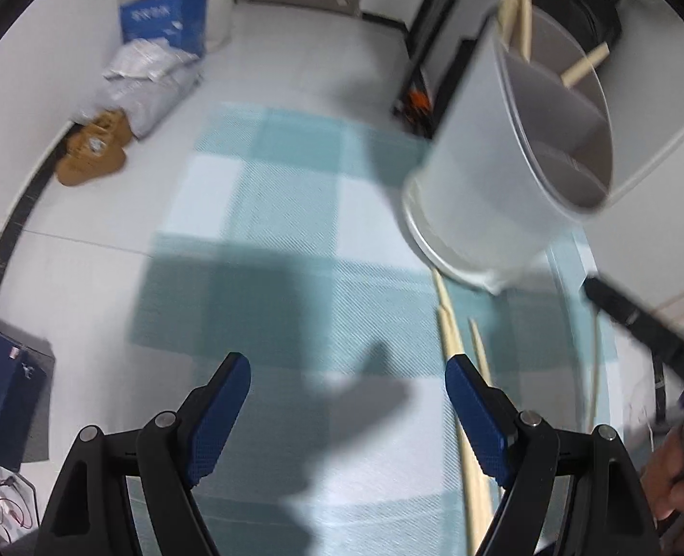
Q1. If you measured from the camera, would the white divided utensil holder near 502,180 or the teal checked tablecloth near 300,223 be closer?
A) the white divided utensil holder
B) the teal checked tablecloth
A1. A) the white divided utensil holder

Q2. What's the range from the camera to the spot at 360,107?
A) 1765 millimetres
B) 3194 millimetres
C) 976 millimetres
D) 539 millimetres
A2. C) 976 millimetres

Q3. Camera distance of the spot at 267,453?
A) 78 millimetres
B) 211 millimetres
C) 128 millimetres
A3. C) 128 millimetres

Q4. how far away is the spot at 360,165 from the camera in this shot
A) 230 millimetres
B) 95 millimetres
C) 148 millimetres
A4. A) 230 millimetres

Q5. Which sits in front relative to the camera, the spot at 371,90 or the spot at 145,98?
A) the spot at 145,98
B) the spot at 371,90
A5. A) the spot at 145,98

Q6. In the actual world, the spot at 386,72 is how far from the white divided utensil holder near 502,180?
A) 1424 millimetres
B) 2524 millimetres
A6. A) 1424 millimetres

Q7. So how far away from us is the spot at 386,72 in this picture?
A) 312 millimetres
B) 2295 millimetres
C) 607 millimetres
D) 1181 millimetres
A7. D) 1181 millimetres

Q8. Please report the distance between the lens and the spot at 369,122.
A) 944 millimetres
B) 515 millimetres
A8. A) 944 millimetres

